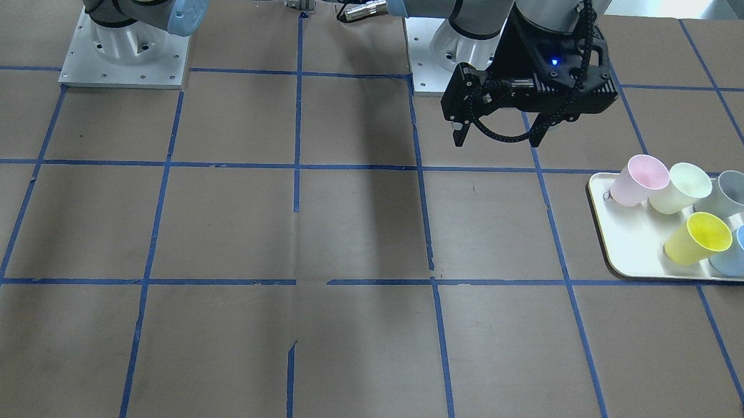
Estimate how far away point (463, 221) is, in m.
0.932
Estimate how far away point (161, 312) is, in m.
0.815
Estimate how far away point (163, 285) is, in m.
0.839
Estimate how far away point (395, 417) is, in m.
0.748
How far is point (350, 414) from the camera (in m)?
0.753
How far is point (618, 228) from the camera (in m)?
0.931
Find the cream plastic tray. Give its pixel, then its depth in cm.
(633, 237), 92.4 cm
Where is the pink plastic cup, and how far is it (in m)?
(641, 175), 0.942 m
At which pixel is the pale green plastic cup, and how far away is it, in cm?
(689, 183), 93.1 cm
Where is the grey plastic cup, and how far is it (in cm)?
(732, 191), 91.8 cm
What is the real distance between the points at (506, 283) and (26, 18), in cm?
118.2
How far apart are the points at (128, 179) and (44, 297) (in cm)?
25.0
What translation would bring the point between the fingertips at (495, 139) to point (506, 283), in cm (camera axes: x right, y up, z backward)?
10.6, -21.3, -27.3
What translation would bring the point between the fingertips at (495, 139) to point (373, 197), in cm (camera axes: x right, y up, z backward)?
-12.0, -6.3, -34.7
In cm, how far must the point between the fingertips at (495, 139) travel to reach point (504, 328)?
37.7
